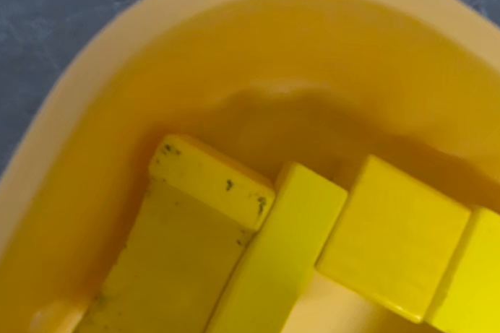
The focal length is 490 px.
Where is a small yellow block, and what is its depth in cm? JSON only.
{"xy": [270, 277], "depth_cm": 11.6}
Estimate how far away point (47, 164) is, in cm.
7.7
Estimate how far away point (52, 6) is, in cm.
13.7
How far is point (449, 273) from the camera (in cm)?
11.9
